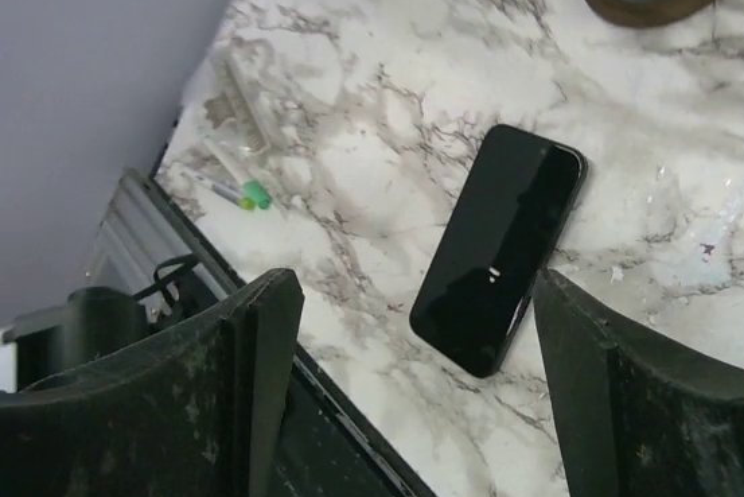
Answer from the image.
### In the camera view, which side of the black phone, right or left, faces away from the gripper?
right

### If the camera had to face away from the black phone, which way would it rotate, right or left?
left

